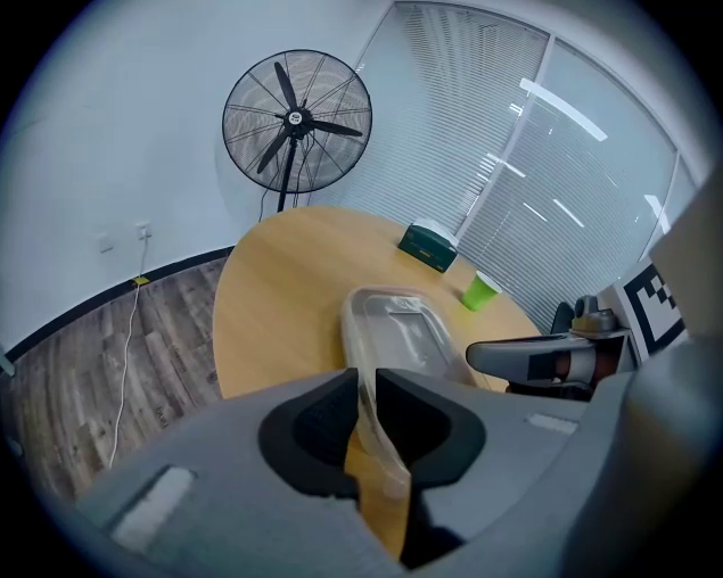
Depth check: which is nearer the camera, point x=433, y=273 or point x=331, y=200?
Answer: point x=433, y=273
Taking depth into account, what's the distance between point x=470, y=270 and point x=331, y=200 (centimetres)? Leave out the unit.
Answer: 100.0
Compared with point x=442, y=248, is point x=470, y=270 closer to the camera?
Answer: no
